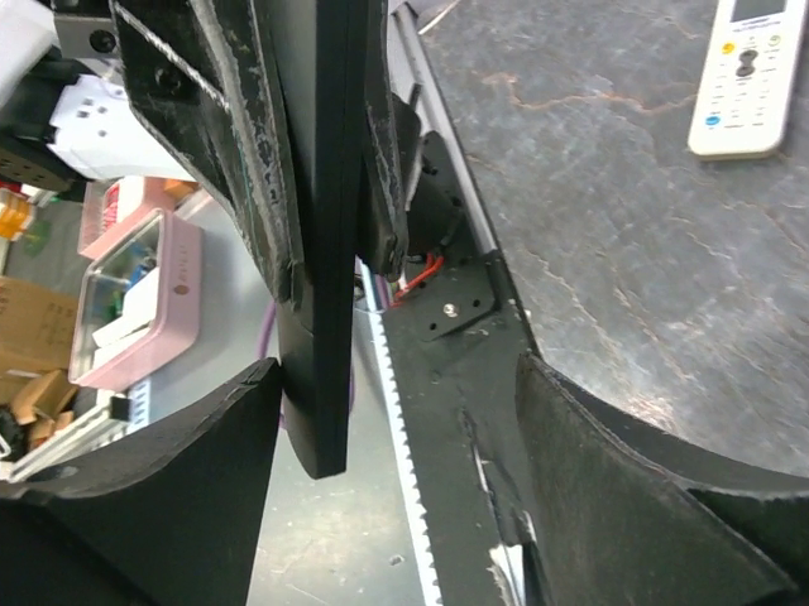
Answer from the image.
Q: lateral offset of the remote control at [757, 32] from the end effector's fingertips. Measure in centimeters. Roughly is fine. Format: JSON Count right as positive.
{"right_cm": 22}
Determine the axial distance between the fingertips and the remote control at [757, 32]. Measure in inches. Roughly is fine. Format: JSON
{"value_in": 10}
